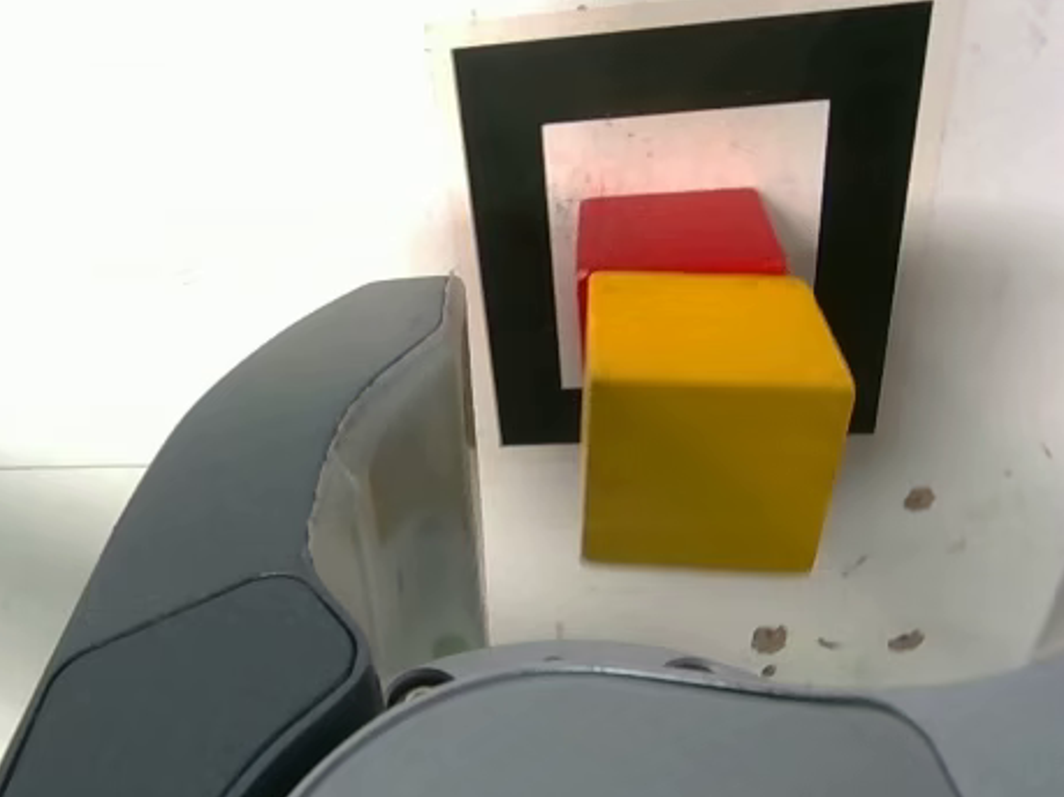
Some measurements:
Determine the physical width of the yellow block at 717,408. 0.040 m
